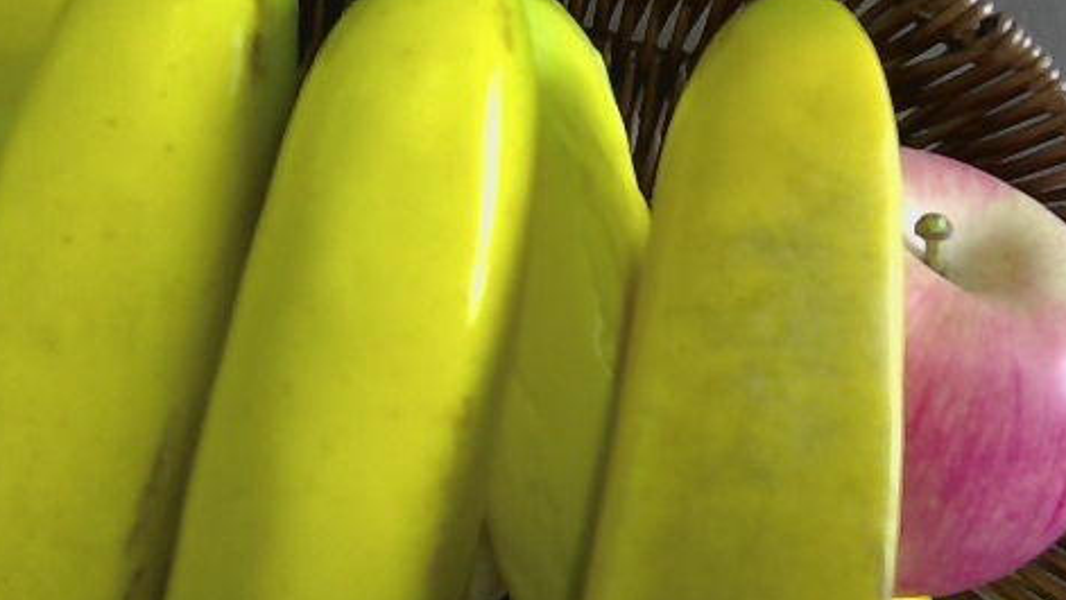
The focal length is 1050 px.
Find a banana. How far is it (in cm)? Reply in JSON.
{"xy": [743, 560], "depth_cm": 11.0}
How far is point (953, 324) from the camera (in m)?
0.166
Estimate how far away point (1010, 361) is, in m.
0.164
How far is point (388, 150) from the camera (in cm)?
13.2
